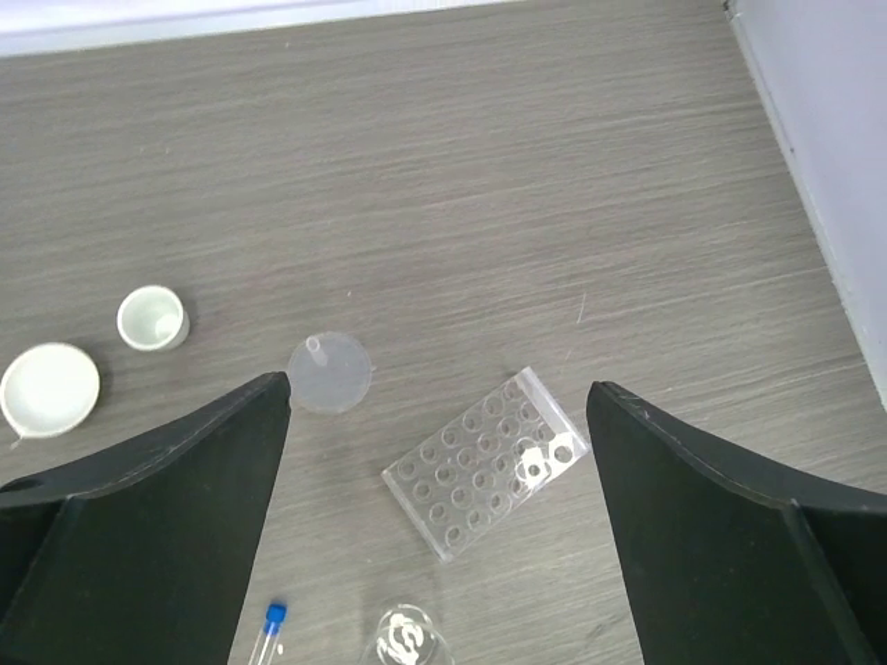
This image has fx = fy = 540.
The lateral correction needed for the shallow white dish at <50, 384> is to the left.
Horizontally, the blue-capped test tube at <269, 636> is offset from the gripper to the left.
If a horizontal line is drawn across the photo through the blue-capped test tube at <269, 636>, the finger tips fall above it.
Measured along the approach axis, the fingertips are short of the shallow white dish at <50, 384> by 135 millimetres.
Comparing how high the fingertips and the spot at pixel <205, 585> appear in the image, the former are higher.
